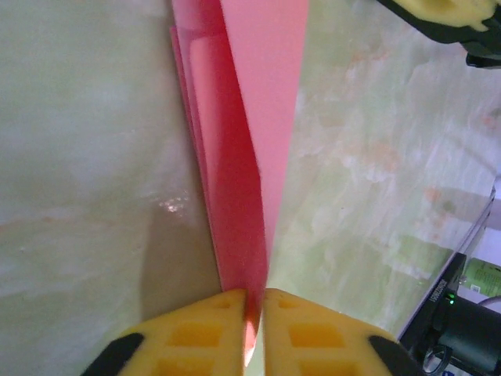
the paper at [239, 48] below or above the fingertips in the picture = above
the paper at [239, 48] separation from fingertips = 6.6 cm
